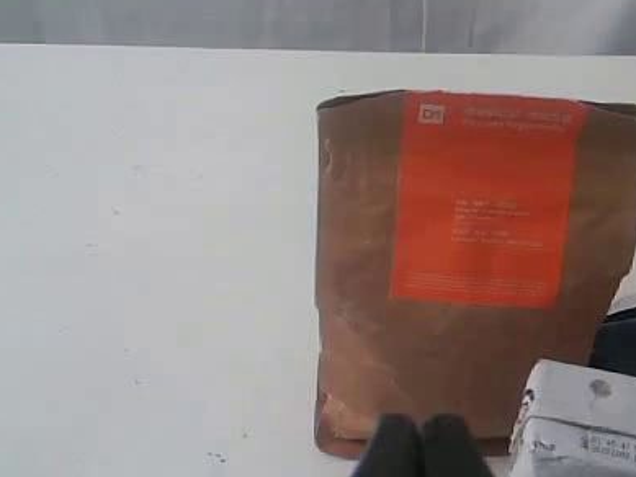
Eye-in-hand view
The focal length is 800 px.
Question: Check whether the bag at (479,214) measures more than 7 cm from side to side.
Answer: yes

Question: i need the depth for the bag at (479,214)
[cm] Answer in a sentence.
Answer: It's roughly 30.2 cm from the lens.

